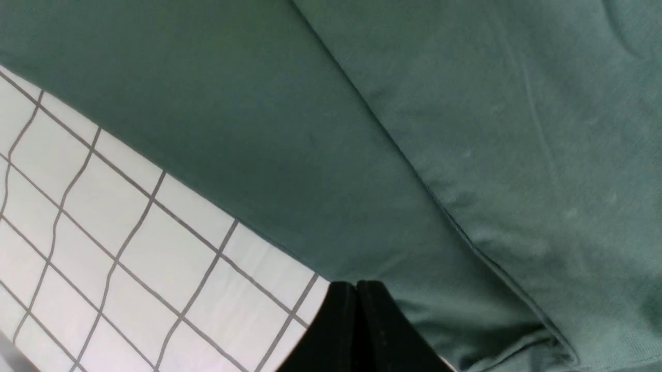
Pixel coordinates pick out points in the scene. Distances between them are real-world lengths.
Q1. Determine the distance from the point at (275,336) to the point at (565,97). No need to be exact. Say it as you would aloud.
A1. one hundred sixty-four millimetres

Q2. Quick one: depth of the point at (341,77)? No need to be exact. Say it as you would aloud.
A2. two hundred two millimetres

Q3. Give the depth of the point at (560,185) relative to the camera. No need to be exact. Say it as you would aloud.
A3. one hundred seventy millimetres

